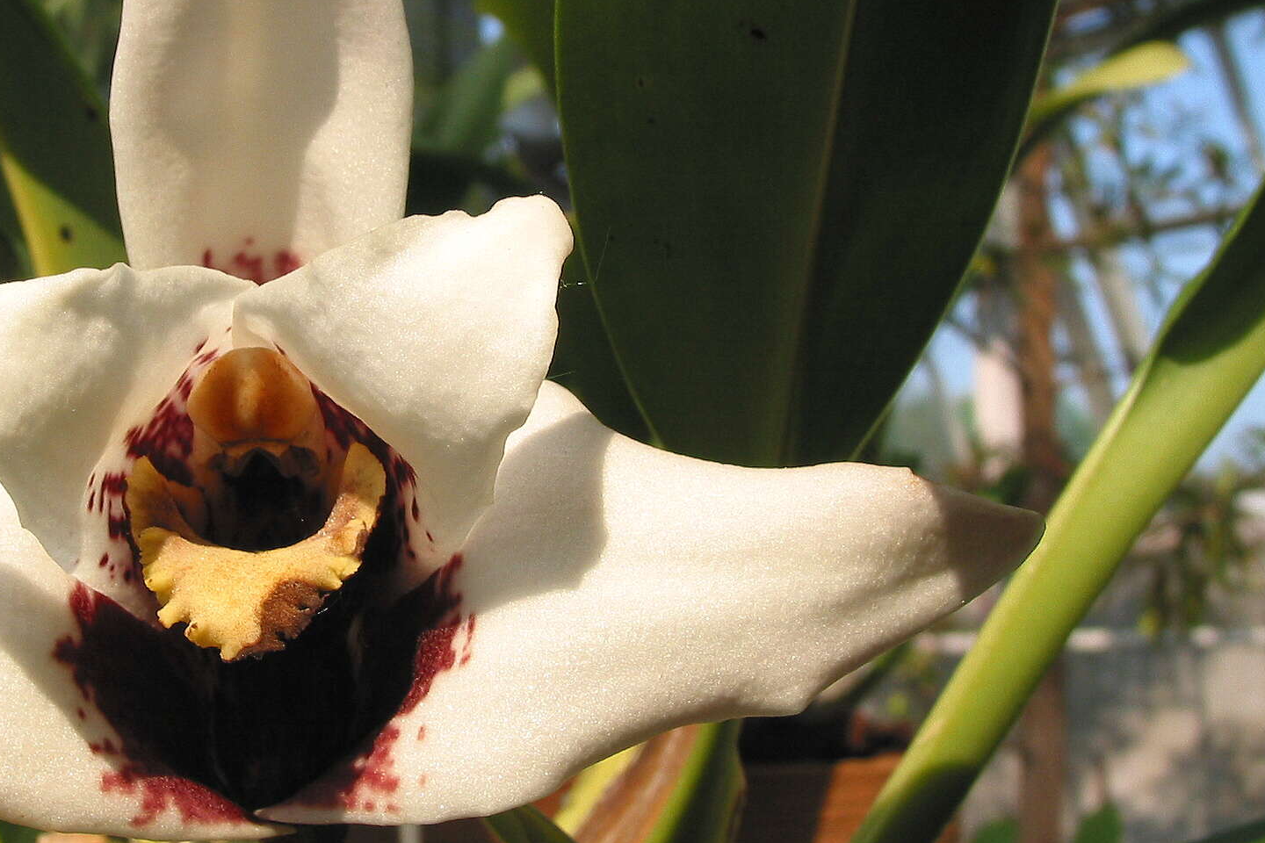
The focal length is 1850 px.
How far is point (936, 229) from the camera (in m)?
0.252
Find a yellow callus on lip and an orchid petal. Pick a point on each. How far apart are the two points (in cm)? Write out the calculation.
Yellow callus on lip: pixel (247, 577), depth ~ 18.7 cm
Orchid petal: pixel (653, 611), depth ~ 18.3 cm
Gap across the image ~ 4.1 cm
Depth gap = 18.7 - 18.3 = 0.4 cm
Distance = sqrt(gap across the image**2 + depth gap**2) = sqrt(4.1**2 + 0.4**2) = 4.1 cm
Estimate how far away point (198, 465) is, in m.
0.213
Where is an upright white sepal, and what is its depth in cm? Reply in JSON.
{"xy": [257, 36], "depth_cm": 21.9}
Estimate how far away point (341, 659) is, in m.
0.201
